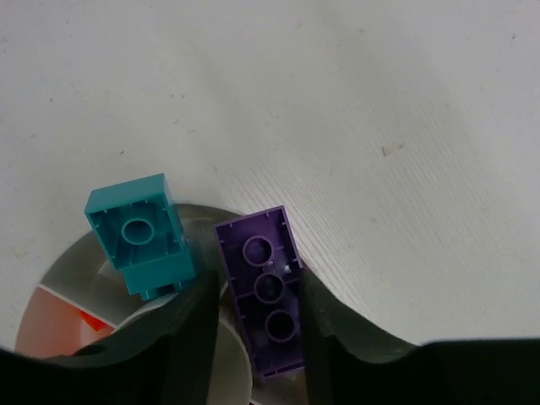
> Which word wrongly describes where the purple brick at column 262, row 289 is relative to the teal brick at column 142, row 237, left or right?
left
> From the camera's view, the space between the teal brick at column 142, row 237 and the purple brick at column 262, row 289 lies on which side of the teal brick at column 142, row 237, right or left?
right
